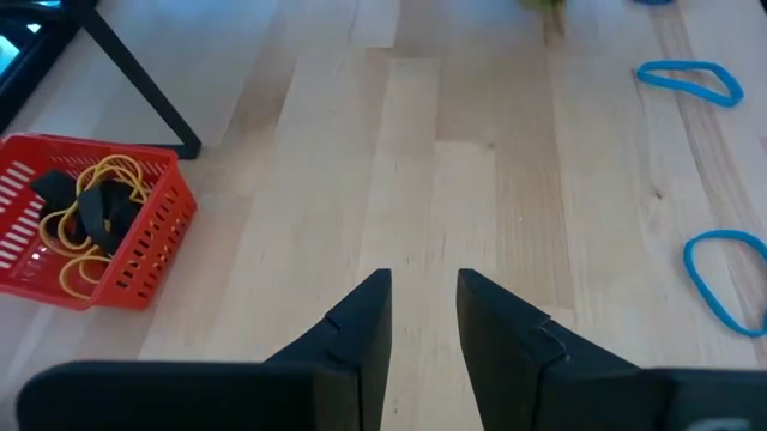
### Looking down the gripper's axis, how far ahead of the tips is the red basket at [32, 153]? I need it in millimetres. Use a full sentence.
Measured along the approach axis, the fingertips are short of the red basket at [32, 153] by 203 mm.

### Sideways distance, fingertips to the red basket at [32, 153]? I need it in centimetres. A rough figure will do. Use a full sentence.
Centering the tool tip on the red basket at [32, 153] calls for a sideways translation of 29 cm to the left.

